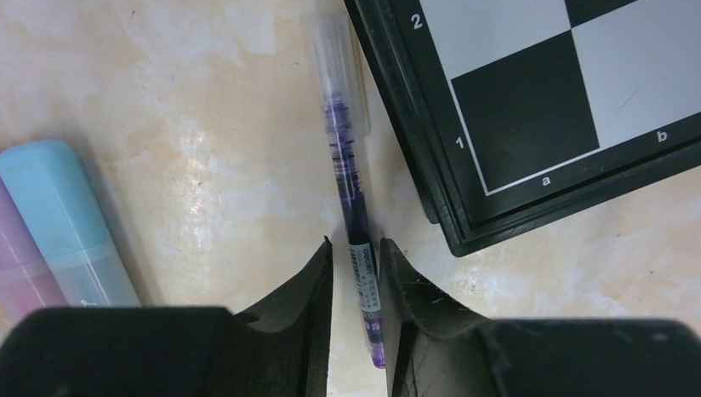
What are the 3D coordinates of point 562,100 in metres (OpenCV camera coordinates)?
(0.060, -0.028, 0.102)

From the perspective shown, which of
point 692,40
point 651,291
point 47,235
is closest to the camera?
point 692,40

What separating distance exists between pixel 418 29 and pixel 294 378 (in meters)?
0.090

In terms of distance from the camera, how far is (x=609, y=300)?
158 millimetres

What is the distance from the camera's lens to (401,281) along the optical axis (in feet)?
0.322

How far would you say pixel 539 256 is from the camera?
6.04 inches

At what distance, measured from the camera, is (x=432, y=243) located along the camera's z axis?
0.500ft

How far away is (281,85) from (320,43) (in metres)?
0.021

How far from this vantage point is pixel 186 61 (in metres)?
0.136

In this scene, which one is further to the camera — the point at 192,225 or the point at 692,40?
the point at 192,225

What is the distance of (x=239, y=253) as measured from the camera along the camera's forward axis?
15.4 cm

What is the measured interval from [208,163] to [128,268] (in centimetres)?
5.9

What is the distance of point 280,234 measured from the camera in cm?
15.2

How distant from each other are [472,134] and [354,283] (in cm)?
8.2

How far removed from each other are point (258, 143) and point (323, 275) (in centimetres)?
5.9

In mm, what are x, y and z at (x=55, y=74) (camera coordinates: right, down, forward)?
(-110, -46, 138)

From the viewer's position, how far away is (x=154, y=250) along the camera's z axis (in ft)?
0.506

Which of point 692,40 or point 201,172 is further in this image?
point 201,172

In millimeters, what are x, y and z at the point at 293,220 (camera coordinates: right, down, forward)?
(-23, 9, 151)

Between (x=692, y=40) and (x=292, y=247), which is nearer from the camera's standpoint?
(x=692, y=40)

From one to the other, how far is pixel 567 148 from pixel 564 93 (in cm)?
1.6

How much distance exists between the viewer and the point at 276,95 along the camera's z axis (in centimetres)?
13.9

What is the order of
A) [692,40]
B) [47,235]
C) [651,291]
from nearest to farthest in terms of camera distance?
[692,40], [47,235], [651,291]
